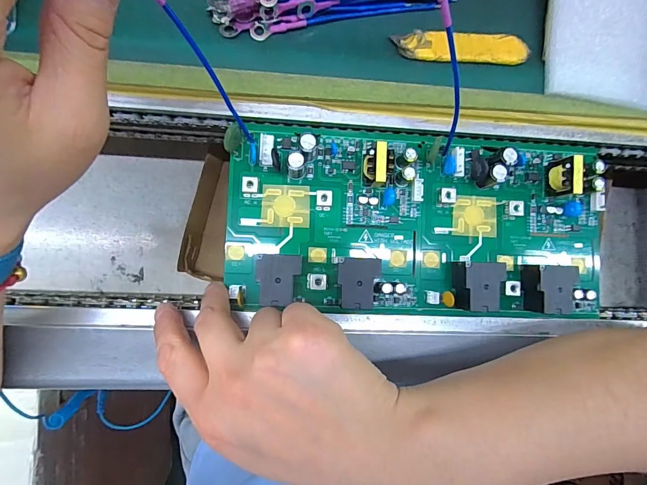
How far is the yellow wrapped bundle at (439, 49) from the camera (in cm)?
24.2
